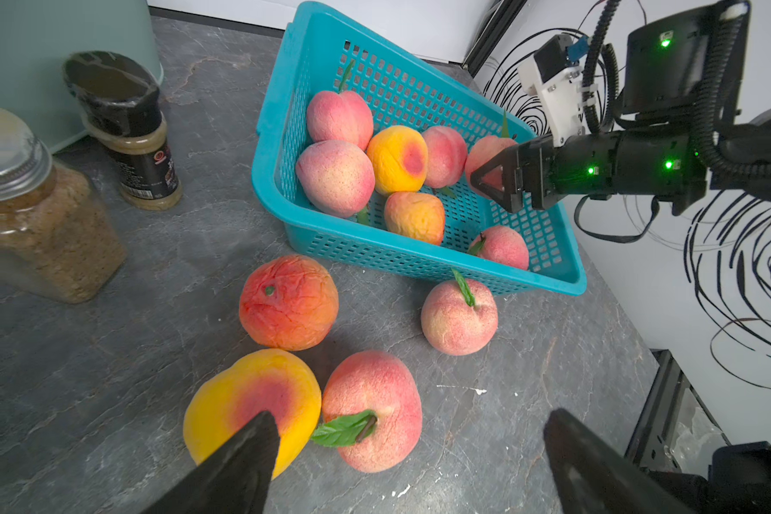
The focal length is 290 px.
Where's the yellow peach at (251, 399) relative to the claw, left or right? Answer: Left, as far as I can tell.
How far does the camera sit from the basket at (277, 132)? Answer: Looks like 210 mm.
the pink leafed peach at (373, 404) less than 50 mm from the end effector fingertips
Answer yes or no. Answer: No.
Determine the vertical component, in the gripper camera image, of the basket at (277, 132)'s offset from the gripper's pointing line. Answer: Moving 70 mm up aligns it.
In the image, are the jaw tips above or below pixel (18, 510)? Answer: In the image, the jaw tips are above pixel (18, 510).
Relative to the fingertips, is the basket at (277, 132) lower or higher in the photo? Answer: The basket at (277, 132) is higher in the photo.
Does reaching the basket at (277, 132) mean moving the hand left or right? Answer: From what I can see, left.
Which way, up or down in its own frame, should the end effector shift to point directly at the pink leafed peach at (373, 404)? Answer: Move the gripper down.
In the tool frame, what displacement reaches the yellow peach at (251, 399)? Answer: It's 93 mm left, 56 mm down and 53 mm forward.
